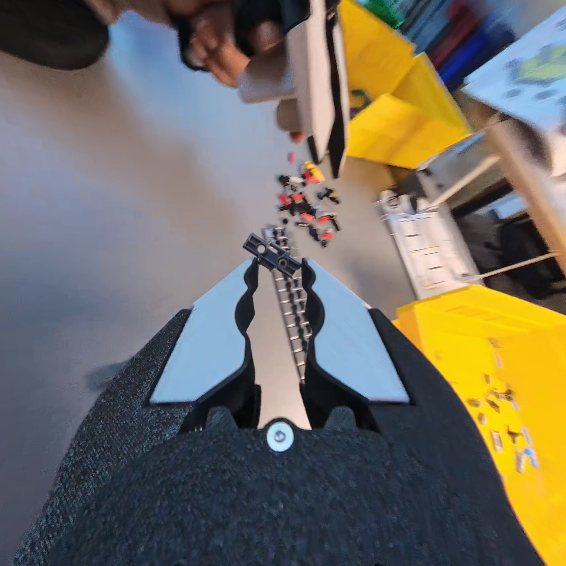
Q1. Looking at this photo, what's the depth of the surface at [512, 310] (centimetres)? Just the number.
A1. 29.0

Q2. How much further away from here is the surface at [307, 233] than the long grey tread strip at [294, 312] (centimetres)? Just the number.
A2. 5.3

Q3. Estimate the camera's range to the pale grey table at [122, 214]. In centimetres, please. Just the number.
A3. 19.4

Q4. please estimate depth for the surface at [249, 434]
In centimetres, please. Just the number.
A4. 5.2

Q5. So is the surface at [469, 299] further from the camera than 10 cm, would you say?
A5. yes

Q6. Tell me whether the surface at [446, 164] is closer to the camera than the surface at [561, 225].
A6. no

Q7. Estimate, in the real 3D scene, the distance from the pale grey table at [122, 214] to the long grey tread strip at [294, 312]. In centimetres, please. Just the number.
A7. 17.2

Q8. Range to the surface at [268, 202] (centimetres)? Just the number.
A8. 27.9

